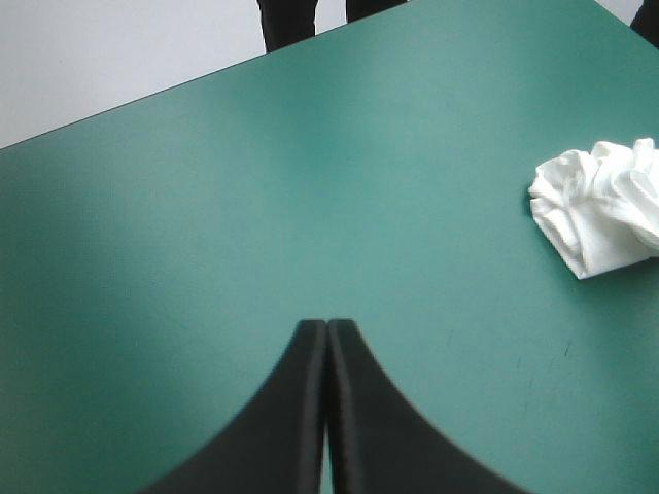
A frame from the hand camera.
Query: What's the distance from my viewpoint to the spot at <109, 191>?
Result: 59.6 cm
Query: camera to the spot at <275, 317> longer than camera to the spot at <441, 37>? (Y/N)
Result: N
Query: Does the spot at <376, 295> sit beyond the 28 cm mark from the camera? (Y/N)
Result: Y
